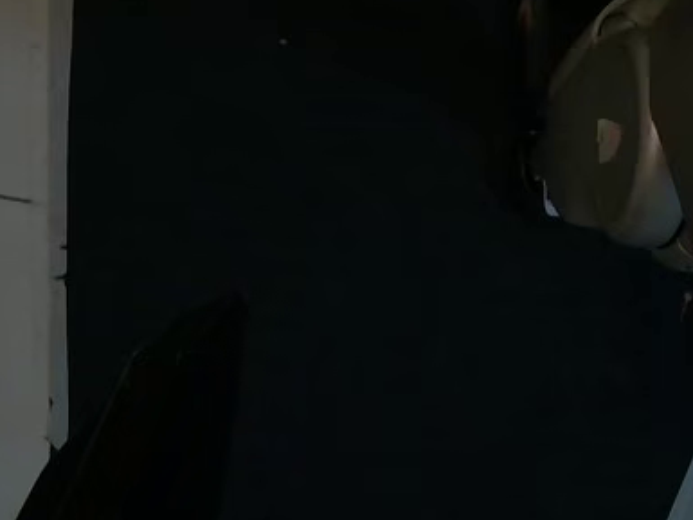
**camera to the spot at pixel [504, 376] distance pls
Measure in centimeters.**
Approx. 68.2 centimeters.

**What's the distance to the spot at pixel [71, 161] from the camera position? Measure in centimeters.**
Approx. 64.4 centimeters.

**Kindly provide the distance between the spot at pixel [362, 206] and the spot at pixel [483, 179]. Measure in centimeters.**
Approx. 10.5 centimeters.

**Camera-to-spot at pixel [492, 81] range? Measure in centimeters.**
Approx. 57.8 centimeters.

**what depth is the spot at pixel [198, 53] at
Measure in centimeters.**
Approx. 59.1 centimeters.

